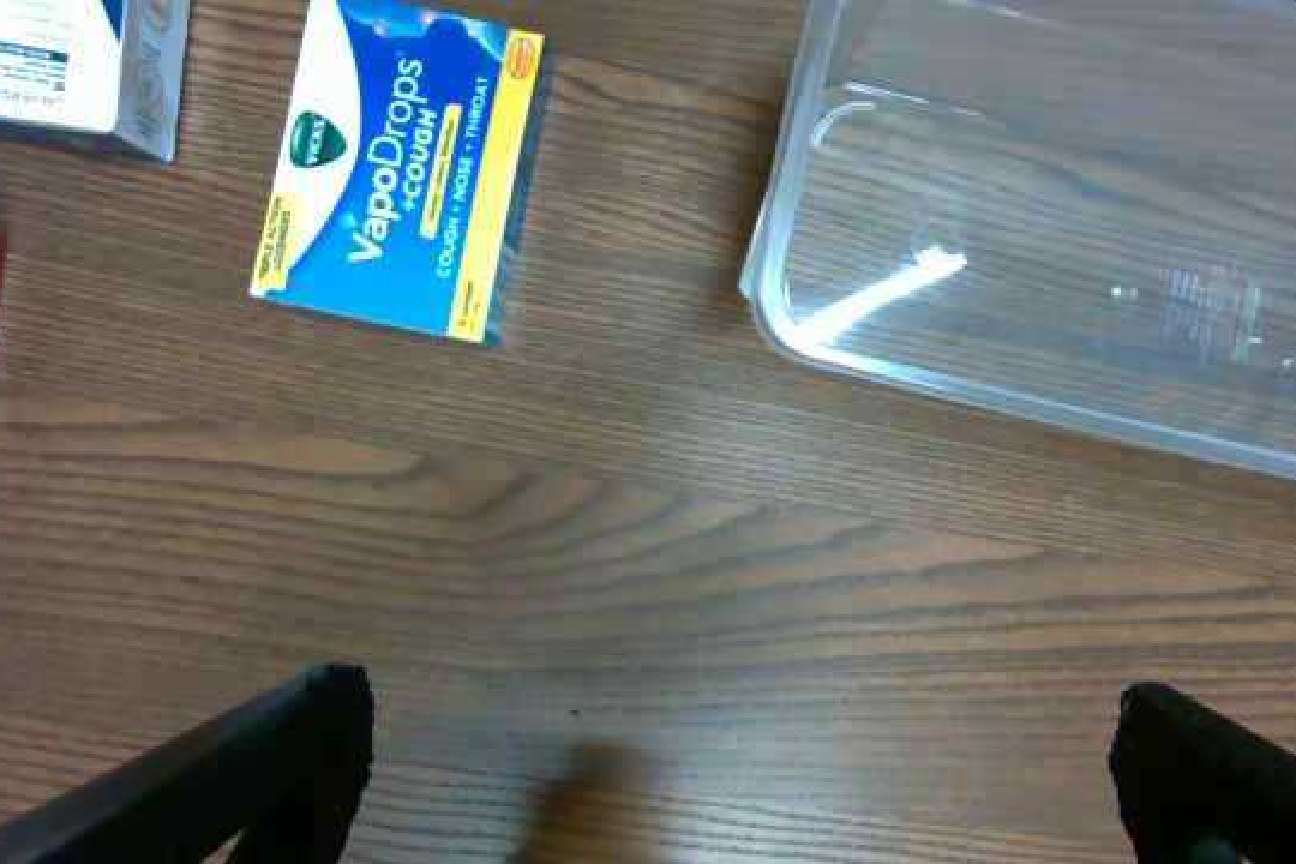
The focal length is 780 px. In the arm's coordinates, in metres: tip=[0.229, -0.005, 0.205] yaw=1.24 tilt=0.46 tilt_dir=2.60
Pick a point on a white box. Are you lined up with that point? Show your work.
White box: at (73, 58)
Spot straight below the gripper: (678, 511)
Error right in the image: about -0.199 m
Error up in the image: about 0.152 m
Image right, in the arm's axes = (cos(yaw), sin(yaw)) = (cos(1.24), sin(1.24)) = (0.325, 0.946)
Image up, in the arm's axes = (-sin(yaw), cos(yaw)) = (-0.946, 0.325)
Move = error right * image right + error up * image up = -0.199 * (0.325, 0.946) + 0.152 * (-0.946, 0.325) = (-0.208, -0.139) m
New position = tip + move = (0.229, -0.005) + (-0.208, -0.139) = (0.021, -0.144) m
Distance to move = sqrt((-0.208)^2 + (-0.139)^2) = 0.250 m
Lined up (within 0.02 m)? 0.250 >= 0.02, so no
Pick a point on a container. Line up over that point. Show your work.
Container: at (1102, 183)
Spot straight below the gripper: (678, 511)
Error right in the image: about 0.175 m
Error up in the image: about 0.137 m
Image right, in the arm's axes = (cos(yaw), sin(yaw)) = (cos(1.24), sin(1.24)) = (0.325, 0.946)
Image up, in the arm's axes = (-sin(yaw), cos(yaw)) = (-0.946, 0.325)
Move = error right * image right + error up * image up = 0.175 * (0.325, 0.946) + 0.137 * (-0.946, 0.325) = (-0.073, 0.210) m
New position = tip + move = (0.229, -0.005) + (-0.073, 0.210) = (0.156, 0.205) m
Distance to move = sqrt((-0.073)^2 + 0.210^2) = 0.222 m
Lined up before moving (within 0.02 m)? 0.222 >= 0.02, so no
